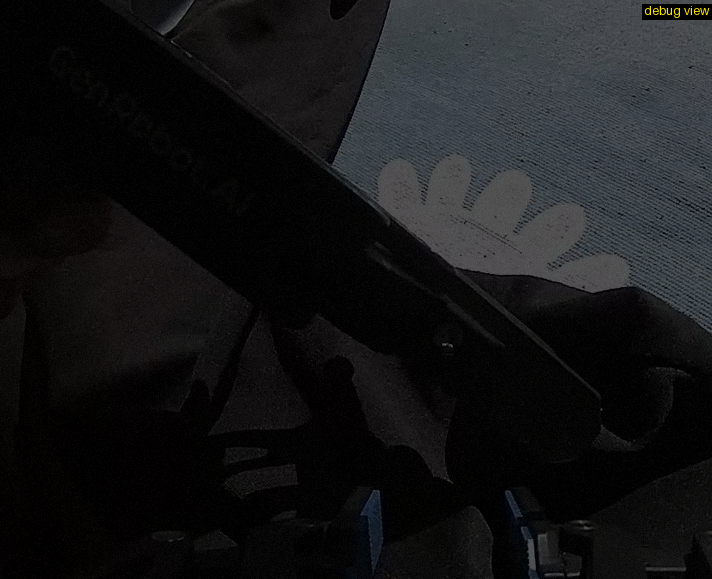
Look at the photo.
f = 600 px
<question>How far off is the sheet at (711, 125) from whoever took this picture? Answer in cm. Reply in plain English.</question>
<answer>It's 19.0cm away.</answer>
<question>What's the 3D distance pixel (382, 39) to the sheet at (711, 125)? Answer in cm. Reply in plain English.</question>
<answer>roughly 16.4cm</answer>
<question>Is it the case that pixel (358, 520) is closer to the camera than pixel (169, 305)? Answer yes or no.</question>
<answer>yes</answer>
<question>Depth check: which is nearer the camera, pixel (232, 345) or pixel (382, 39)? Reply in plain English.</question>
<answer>It looks like pixel (232, 345) is nearer.</answer>
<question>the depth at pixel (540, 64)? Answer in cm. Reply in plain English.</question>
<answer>About 23.8cm from the camera.</answer>
